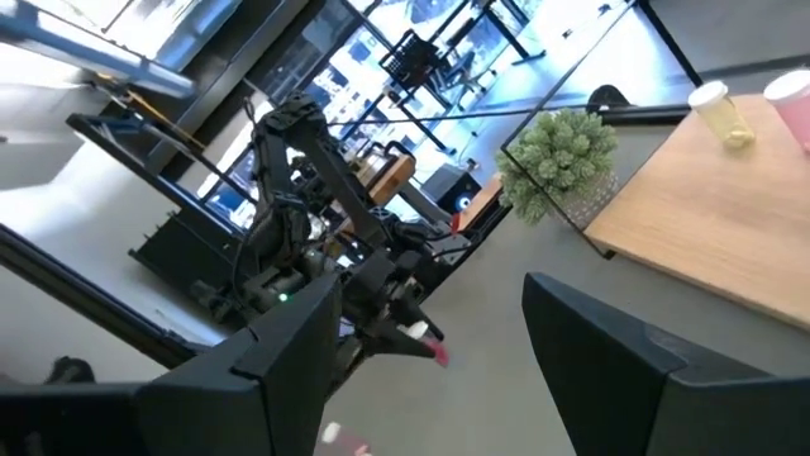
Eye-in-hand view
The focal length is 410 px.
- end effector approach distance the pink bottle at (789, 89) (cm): 20.1
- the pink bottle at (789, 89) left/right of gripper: right
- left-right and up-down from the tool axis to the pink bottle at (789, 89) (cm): right 25.6 and up 4.7
